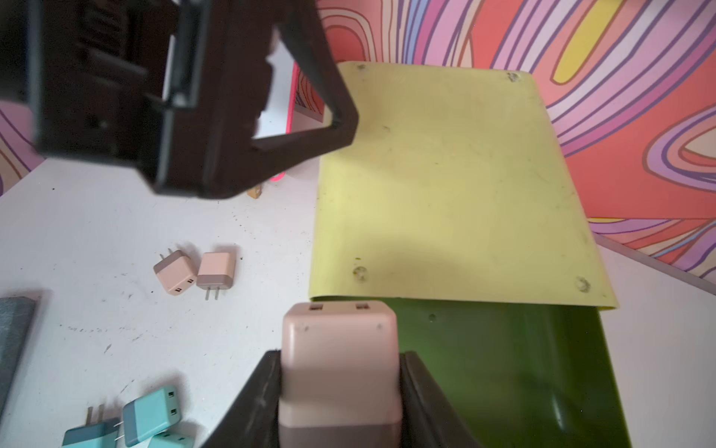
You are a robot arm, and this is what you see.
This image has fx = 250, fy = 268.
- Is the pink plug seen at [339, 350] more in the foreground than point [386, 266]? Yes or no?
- Yes
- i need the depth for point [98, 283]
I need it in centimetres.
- 35.7 cm
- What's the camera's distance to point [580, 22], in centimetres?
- 27.1 cm
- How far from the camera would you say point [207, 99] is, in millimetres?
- 66 mm
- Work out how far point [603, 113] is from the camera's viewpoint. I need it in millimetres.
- 319 mm
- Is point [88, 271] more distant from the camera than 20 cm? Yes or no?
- Yes
